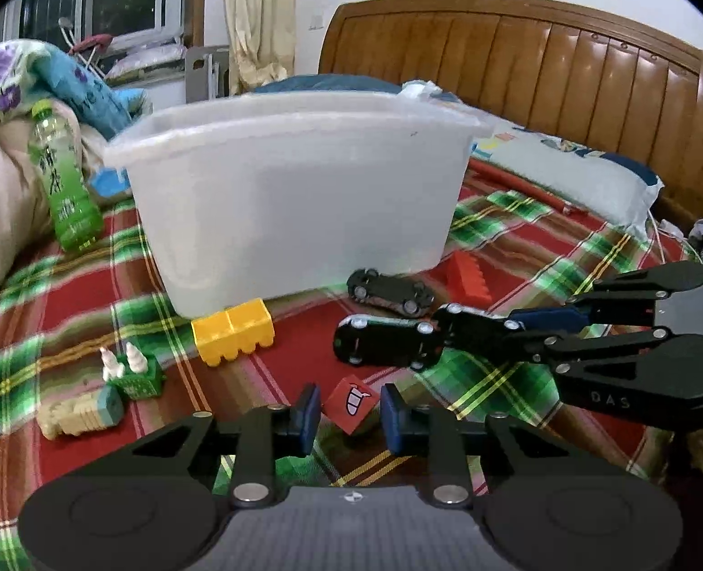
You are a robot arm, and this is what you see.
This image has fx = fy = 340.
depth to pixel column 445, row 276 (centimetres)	29.1
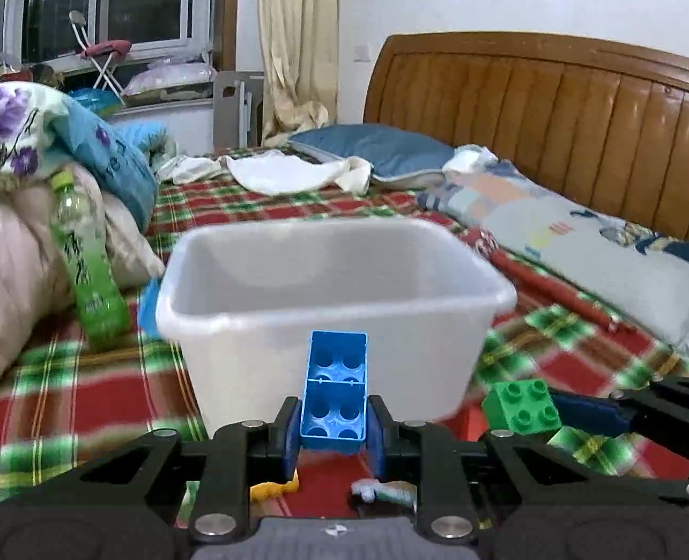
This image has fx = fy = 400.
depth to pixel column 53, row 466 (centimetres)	24.9
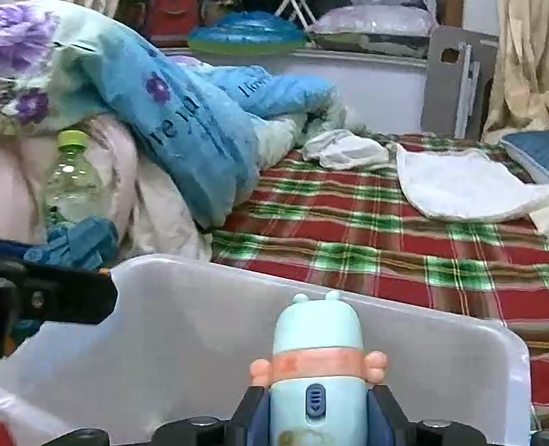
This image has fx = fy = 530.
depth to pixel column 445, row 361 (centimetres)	29.7
